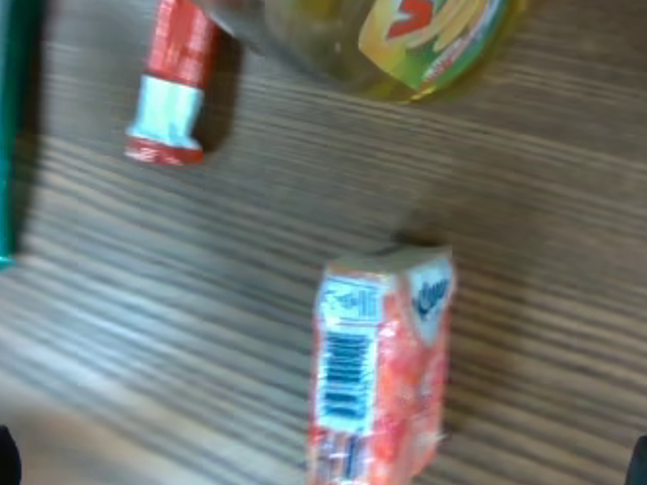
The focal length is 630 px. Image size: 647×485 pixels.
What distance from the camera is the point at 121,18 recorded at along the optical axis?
0.248 meters

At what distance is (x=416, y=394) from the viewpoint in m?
0.181

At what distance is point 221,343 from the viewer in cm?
25.2

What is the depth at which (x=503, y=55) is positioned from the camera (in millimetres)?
198

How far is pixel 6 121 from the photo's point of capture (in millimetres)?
263

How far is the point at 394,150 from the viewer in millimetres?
215

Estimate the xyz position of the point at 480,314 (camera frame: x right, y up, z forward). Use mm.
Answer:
(52, -24, 212)

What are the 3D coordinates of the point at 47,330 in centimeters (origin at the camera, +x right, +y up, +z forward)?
(-12.5, -4.0, 28.5)

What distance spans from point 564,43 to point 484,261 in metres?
0.072

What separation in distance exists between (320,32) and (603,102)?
0.117 m

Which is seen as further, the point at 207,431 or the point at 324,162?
the point at 207,431

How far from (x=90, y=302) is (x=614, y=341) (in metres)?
0.207

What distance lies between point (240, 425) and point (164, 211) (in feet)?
0.299

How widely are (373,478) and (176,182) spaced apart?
13.6 cm

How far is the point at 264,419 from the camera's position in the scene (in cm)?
24.9

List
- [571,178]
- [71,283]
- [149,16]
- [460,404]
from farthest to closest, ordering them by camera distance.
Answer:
[71,283]
[149,16]
[460,404]
[571,178]

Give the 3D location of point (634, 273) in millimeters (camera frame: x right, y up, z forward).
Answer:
(95, -9, 192)

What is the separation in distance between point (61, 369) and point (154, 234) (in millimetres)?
84

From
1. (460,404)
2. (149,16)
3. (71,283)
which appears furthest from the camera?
(71,283)

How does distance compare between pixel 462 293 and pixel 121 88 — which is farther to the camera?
pixel 121 88

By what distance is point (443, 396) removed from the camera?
22.0 cm

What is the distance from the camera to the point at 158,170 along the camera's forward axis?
0.824 ft
